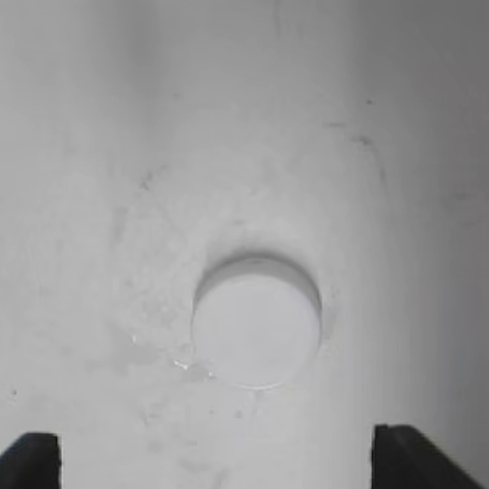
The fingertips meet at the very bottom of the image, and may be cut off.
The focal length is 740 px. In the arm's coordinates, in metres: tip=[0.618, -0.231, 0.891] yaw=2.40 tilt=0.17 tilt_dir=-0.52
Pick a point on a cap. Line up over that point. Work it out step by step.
Cap: pixel (256, 322)
Where the gripper would land: (269, 258)
Error right in the picture ≈ -0.002 m
Error up in the picture ≈ -0.020 m
Picture right, in the arm's axes = (cos(yaw), sin(yaw)) = (cos(2.40), sin(2.40)) = (-0.737, 0.675)
Picture up, in the arm's axes = (-sin(yaw), cos(yaw)) = (-0.675, -0.737)
Move = error right × picture right + error up × picture up = -0.002 × (-0.737, 0.675) + (-0.020) × (-0.675, -0.737) = (0.015, 0.013) m
New position = tip + move = (0.618, -0.231) + (0.015, 0.013) = (0.633, -0.218) m
Length of the move = √(0.015² + 0.013²) = 0.01985 m
Lined up already (within 0.02 m)? 0.01985 < 0.02, so yes
